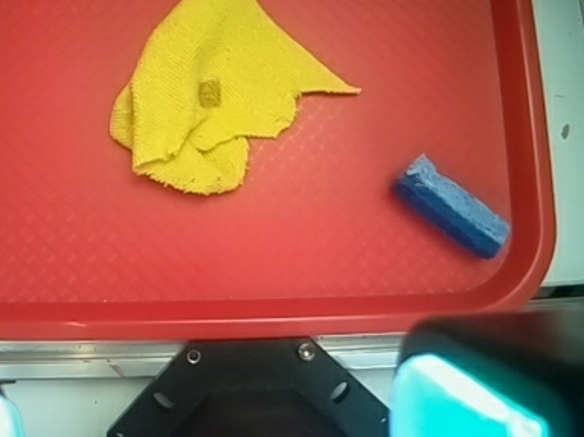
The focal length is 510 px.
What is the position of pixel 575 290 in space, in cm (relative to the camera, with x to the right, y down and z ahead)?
(17.3, 4.4, 32.7)

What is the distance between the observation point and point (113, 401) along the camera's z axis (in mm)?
275

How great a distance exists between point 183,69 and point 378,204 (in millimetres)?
135

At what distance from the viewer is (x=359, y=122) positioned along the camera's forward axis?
0.982 feet

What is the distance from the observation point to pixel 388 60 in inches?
11.91

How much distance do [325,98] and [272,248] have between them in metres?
0.093

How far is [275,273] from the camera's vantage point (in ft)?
0.951

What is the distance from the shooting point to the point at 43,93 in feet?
0.880

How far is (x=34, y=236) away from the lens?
0.267m

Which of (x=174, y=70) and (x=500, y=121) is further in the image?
(x=500, y=121)

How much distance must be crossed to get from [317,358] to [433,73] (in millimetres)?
178

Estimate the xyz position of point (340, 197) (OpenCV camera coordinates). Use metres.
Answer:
(0.028, -0.012, 0.297)

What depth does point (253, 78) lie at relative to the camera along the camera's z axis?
0.924 feet

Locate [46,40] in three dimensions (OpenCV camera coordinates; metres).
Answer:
(-0.141, -0.104, 0.268)

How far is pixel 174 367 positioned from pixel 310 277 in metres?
0.090

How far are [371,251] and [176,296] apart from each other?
11.4cm

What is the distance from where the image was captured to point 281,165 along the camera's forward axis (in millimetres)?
291

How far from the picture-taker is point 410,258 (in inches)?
11.94

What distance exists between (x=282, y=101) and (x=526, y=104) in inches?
5.62
